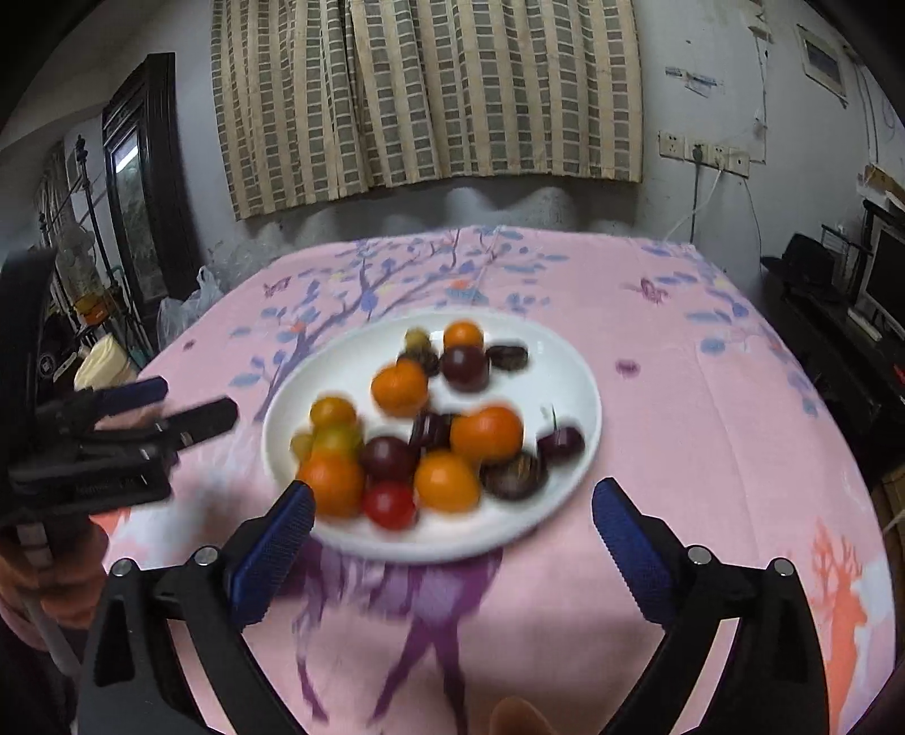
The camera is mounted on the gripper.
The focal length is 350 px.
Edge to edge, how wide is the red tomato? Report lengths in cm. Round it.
3cm
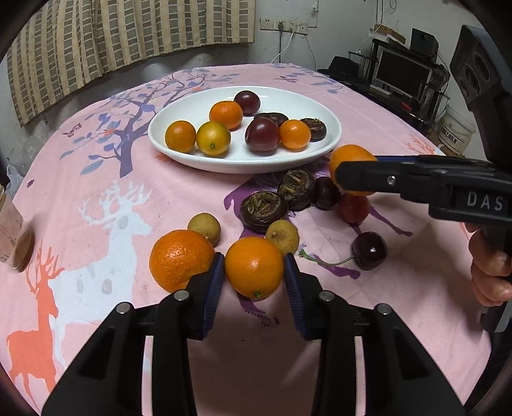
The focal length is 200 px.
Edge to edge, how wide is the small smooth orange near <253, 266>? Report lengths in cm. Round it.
4cm
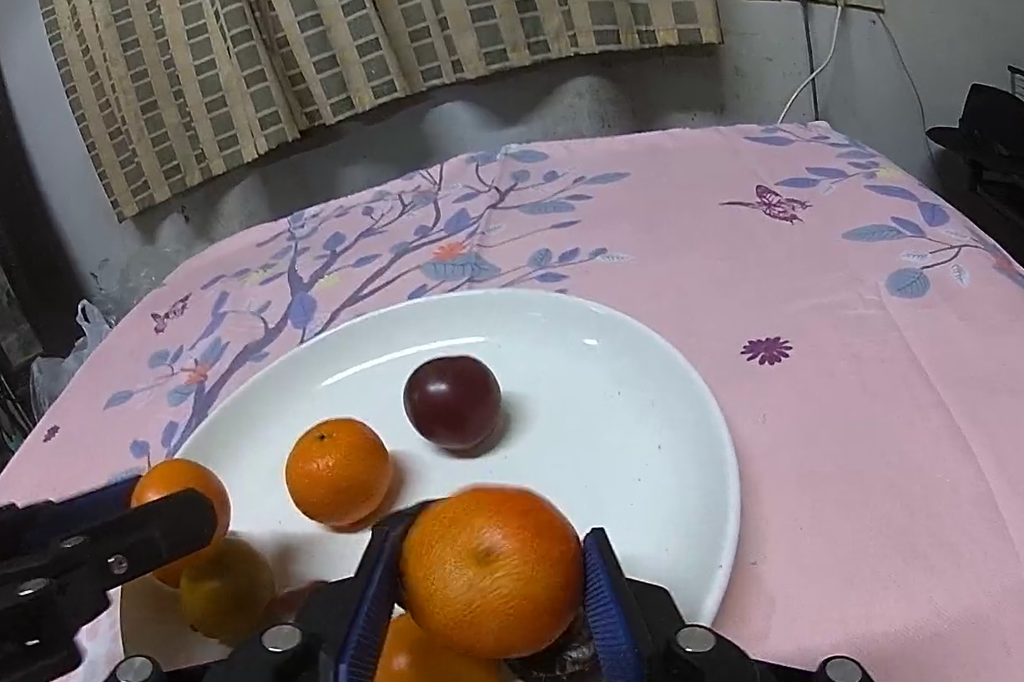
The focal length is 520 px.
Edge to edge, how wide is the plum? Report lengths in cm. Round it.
4cm
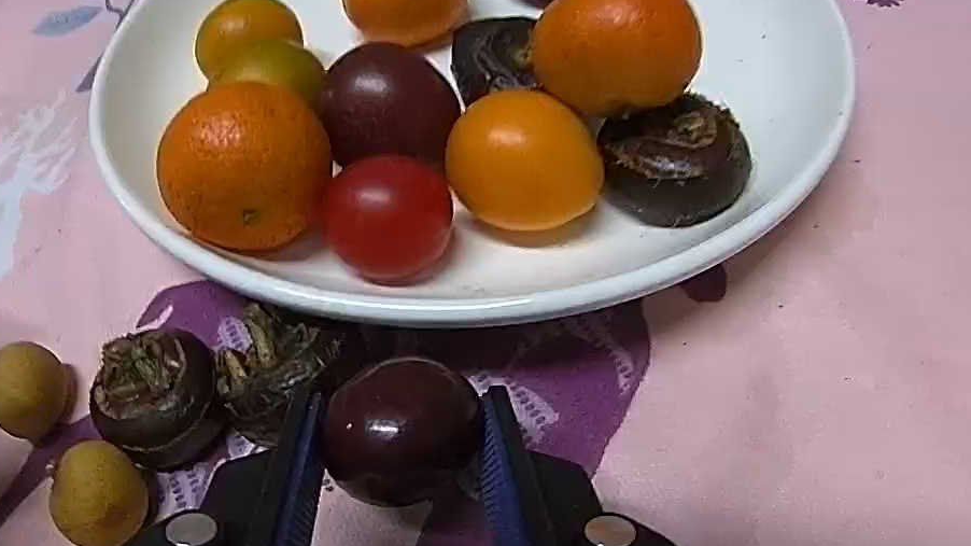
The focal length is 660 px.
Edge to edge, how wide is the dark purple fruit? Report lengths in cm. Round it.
3cm
